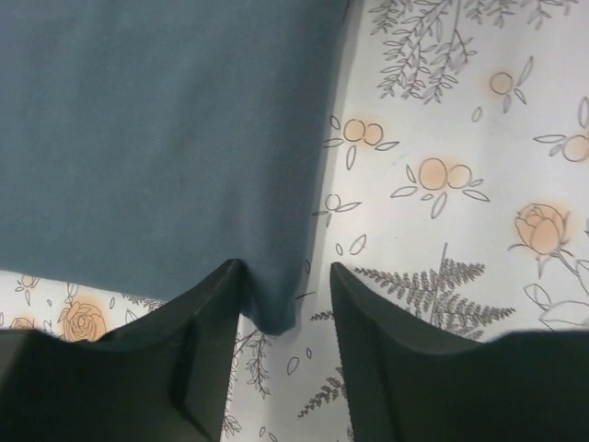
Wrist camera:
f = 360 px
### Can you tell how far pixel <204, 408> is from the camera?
88 millimeters

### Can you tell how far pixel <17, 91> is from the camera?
184 millimeters

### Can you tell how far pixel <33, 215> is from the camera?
182 millimeters

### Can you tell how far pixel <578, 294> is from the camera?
131 millimeters

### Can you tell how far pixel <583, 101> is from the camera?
132 millimeters

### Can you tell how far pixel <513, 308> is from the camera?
136 millimeters

